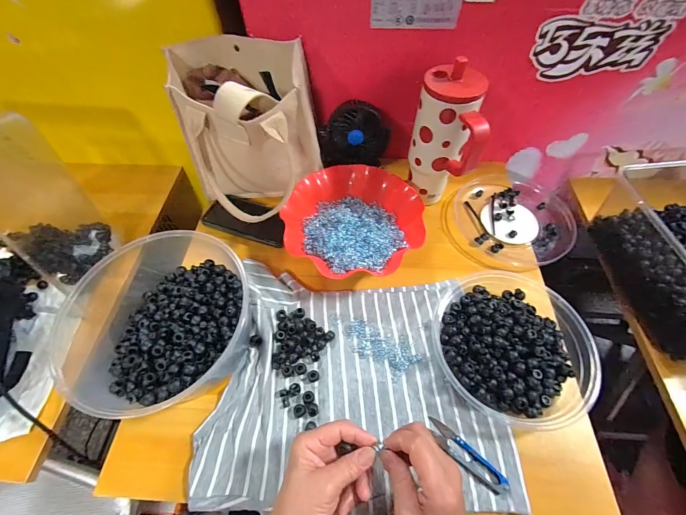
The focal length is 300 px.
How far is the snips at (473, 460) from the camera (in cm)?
35.9
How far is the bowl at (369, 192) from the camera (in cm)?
51.2
